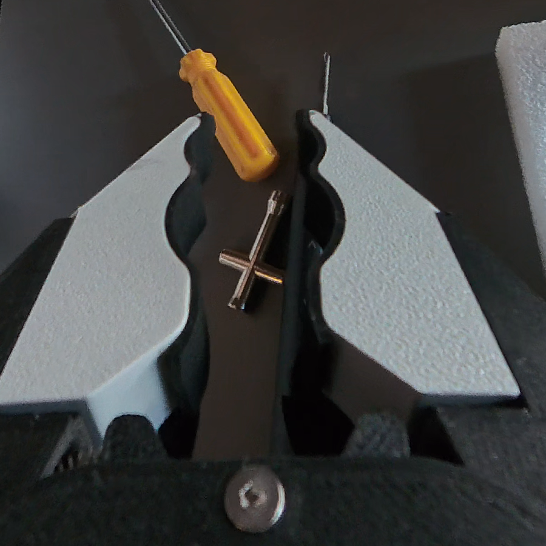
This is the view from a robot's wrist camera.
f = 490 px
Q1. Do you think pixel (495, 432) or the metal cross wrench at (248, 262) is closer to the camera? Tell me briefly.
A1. Pixel (495, 432), by the look of it.

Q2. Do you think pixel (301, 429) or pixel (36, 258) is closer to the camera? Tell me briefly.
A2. Pixel (36, 258), by the look of it.

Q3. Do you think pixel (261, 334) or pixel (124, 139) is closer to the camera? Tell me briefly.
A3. Pixel (261, 334), by the look of it.

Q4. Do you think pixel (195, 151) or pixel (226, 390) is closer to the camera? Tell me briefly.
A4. Pixel (195, 151), by the look of it.

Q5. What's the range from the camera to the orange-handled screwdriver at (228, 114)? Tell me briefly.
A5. I'd say 186 millimetres.

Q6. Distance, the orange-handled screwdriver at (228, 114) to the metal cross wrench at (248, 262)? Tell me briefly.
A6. roughly 59 millimetres

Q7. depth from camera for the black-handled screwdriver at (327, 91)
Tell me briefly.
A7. Looks like 191 millimetres.

